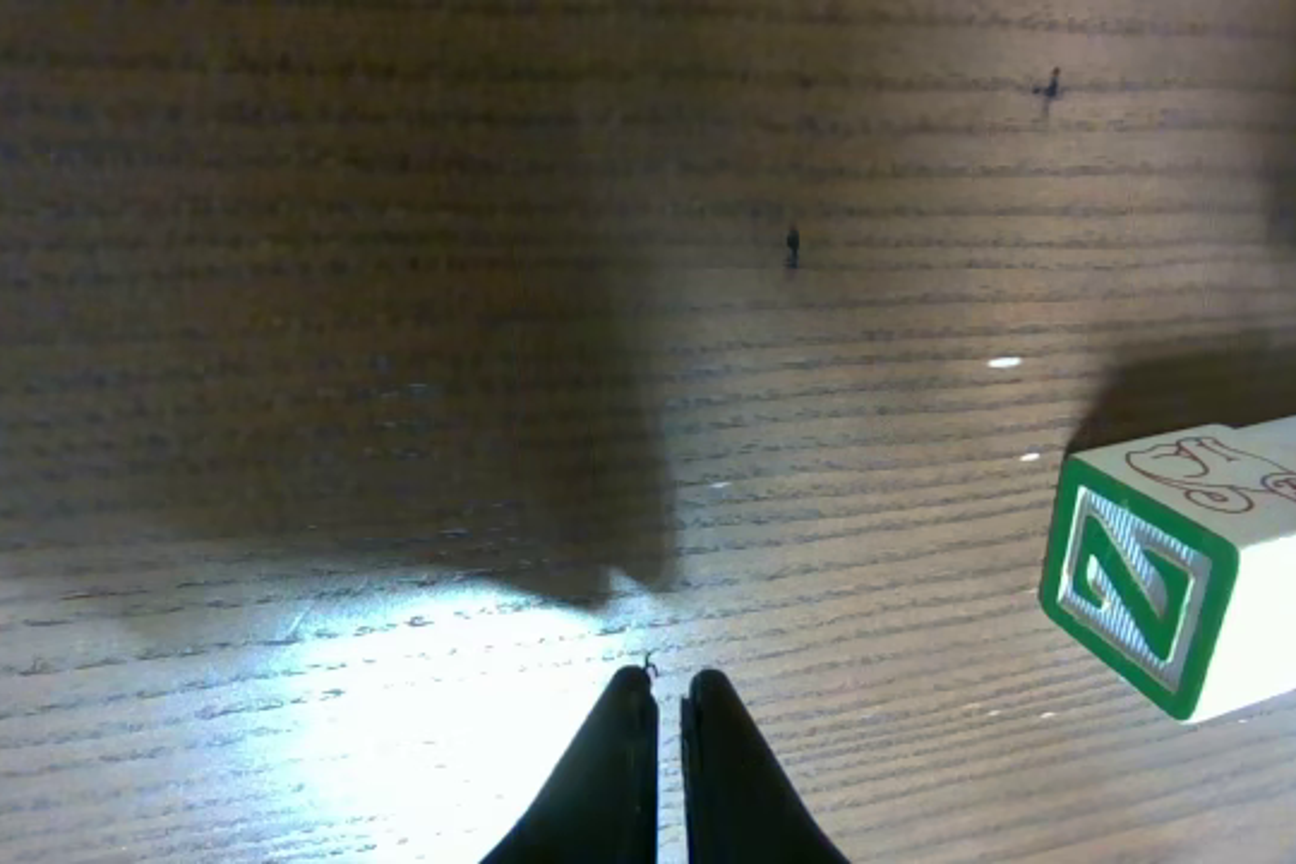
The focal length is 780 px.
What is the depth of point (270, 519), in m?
0.09
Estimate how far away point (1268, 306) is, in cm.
12.2
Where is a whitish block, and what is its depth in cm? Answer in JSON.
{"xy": [1237, 574], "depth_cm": 9.4}
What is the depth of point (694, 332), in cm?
9.4
